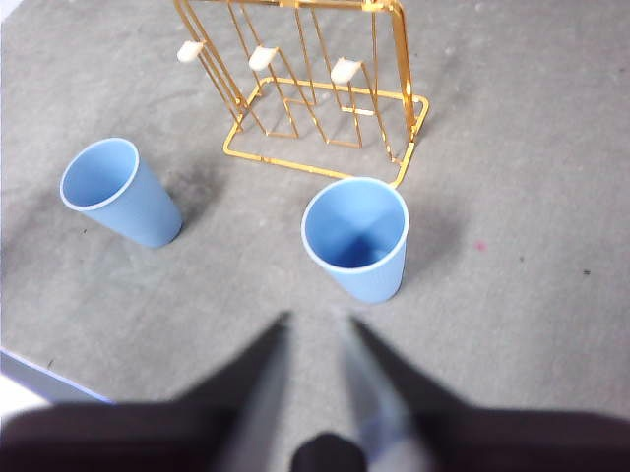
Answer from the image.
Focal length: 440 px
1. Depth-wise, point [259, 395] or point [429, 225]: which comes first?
point [259, 395]
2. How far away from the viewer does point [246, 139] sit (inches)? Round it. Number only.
22
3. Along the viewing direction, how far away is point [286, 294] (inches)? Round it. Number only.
17
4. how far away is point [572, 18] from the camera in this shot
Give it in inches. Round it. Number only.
21
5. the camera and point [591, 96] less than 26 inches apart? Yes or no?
yes
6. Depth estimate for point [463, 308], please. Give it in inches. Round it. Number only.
16
